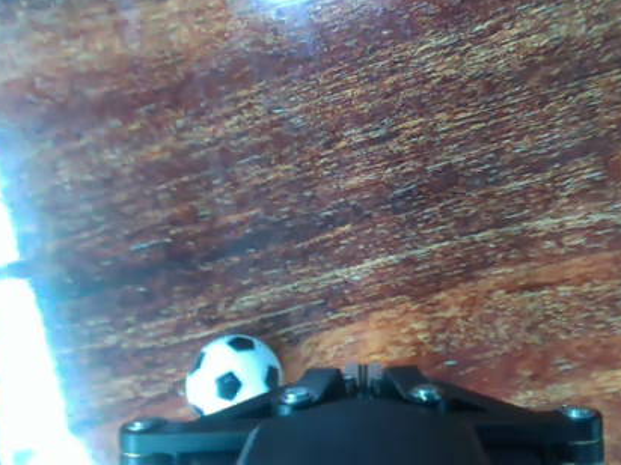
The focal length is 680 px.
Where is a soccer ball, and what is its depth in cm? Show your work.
Position in the image: (237, 369)
Edge pixels: (186, 387), (273, 353)
Size in the image = sqrt((273 - 186)^2 + (387 - 353)^2) = 93 px
Physical size: about 3.5 cm
Distance = focal length * physical size / size in the image = 680 * 3.5 / 93 = 25.6 cm
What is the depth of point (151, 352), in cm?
29.4
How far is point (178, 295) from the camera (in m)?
0.29
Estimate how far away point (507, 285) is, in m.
0.28
